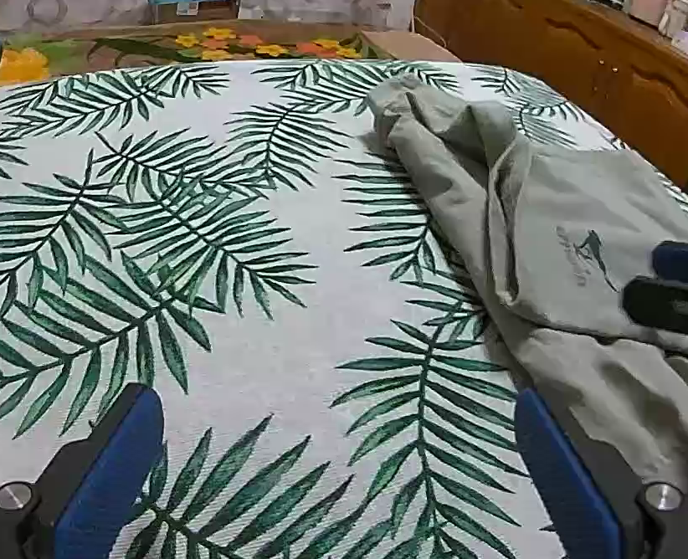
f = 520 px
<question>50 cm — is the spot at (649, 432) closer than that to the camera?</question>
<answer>Yes</answer>
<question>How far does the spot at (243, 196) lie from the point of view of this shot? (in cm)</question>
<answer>27.6 cm</answer>
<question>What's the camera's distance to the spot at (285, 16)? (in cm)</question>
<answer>198.8 cm</answer>
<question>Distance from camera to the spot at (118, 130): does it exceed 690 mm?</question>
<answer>No</answer>
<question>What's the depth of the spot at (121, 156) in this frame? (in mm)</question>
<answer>291 mm</answer>
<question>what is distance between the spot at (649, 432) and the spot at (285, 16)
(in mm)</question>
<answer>2180 mm</answer>
